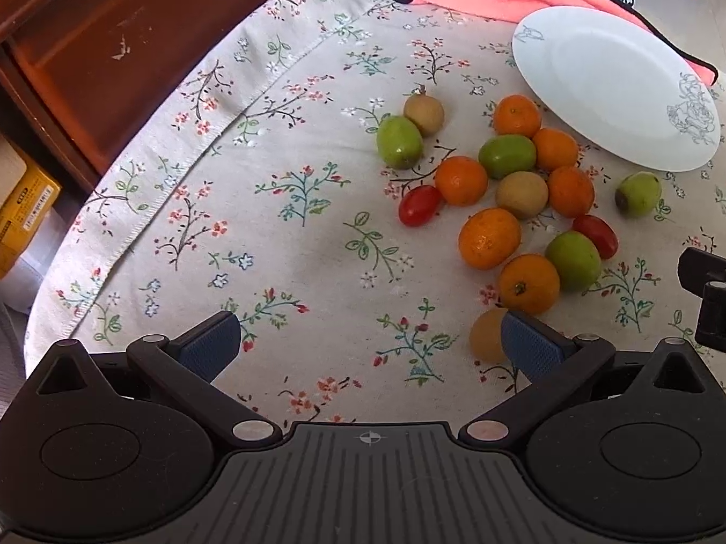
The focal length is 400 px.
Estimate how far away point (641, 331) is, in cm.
18.5
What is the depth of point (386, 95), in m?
0.28
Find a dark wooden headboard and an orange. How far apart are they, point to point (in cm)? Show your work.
Dark wooden headboard: pixel (89, 31), depth ≈ 18.8 cm
Orange: pixel (488, 237), depth ≈ 19.4 cm
Gap in the image plane ≈ 27.1 cm
Depth gap = 19.4 - 18.8 = 0.6 cm
Distance = √(gap in the image plane² + depth gap²) = √(27.1² + 0.6²) = 27.1 cm
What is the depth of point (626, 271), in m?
0.20
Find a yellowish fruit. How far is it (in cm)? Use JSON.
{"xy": [521, 193], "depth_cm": 21.3}
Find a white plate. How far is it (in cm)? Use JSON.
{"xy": [601, 73], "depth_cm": 29.1}
